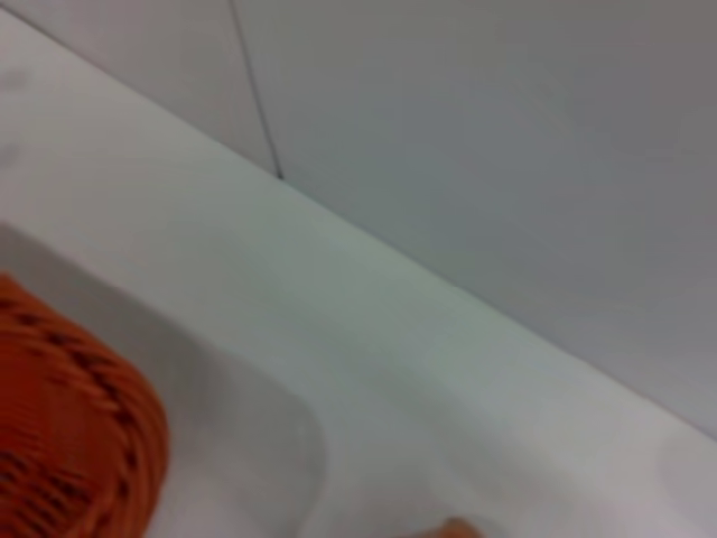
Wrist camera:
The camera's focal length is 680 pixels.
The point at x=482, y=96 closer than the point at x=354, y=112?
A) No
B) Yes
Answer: B
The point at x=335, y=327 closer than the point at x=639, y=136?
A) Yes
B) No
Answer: B
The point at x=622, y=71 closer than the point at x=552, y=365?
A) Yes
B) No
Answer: A
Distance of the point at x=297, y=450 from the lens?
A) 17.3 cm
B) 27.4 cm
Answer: B
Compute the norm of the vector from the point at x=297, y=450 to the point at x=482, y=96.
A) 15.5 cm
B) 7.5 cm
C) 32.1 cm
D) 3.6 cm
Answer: A
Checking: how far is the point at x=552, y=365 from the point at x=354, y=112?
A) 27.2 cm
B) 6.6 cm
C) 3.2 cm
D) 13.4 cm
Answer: D
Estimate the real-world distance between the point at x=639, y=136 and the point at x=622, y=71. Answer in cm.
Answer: 2.0 cm
